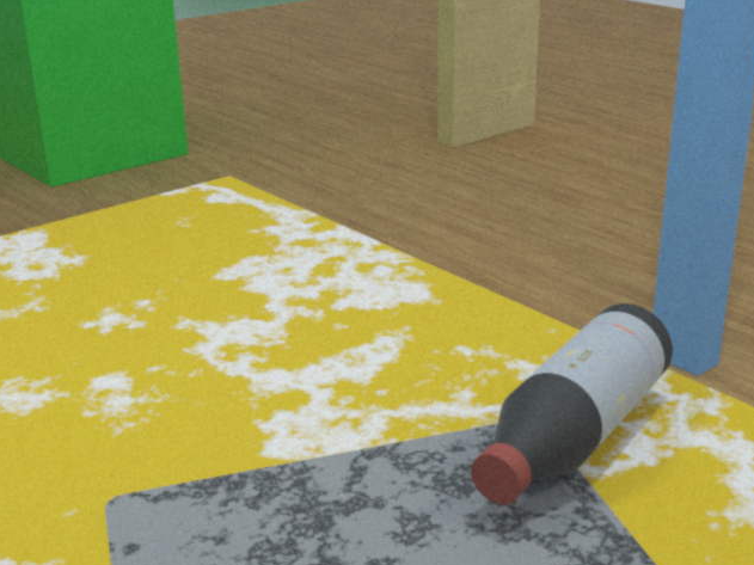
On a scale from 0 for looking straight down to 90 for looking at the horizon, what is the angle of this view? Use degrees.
65
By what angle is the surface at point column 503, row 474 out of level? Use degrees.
90
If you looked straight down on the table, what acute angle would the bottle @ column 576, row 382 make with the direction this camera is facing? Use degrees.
36
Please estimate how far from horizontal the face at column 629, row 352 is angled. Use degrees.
40
